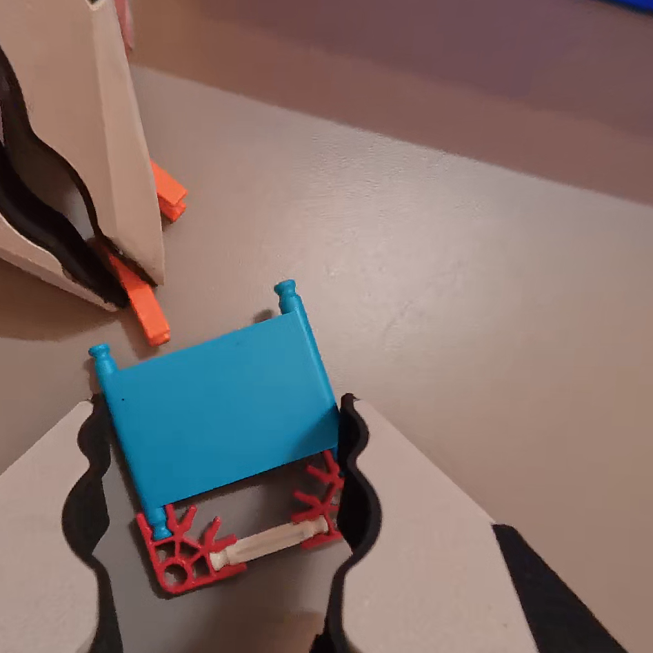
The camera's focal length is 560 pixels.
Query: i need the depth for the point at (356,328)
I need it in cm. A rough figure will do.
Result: Looks like 17 centimeters.
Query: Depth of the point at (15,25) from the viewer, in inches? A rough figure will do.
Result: Somewhere near 4 inches.
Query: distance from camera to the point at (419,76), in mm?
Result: Roughly 203 millimeters.
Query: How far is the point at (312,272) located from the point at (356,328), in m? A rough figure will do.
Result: About 0.02 meters, straight-line.
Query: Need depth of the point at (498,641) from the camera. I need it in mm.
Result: It's about 70 millimeters away.
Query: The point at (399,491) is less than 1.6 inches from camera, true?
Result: no
